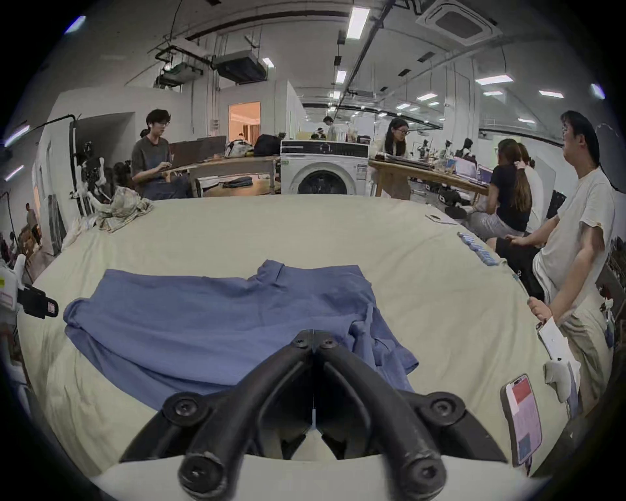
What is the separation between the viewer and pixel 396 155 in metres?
1.646

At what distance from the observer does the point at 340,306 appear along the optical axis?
264 mm

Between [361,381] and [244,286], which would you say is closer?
[361,381]

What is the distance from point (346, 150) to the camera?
1072mm

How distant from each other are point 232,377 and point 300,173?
1.196 metres

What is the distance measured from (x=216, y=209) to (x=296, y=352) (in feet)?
2.420

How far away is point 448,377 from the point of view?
167 mm

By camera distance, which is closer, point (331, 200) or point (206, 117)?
point (331, 200)

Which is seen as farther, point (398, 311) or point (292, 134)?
point (292, 134)

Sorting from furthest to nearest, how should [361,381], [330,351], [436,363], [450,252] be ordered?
[450,252] > [436,363] > [330,351] > [361,381]

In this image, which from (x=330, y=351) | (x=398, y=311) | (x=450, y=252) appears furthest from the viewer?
(x=450, y=252)

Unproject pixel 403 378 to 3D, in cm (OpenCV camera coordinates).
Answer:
(10.3, 14.5, 16.2)

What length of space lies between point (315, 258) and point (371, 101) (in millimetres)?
8529

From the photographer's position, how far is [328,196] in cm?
85.8

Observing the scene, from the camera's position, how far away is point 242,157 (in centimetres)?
122.3

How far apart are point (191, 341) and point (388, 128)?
84.73 inches

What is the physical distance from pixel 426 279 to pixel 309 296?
0.833 feet

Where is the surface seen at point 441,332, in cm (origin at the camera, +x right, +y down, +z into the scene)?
(20.6, 13.0, 23.2)

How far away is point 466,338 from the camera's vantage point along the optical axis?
0.214m

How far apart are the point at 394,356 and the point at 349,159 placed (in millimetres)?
1173

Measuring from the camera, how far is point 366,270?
36.4cm

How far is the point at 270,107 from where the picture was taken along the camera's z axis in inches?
179.24

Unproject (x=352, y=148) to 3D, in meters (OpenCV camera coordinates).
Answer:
(0.255, -0.664, 1.067)
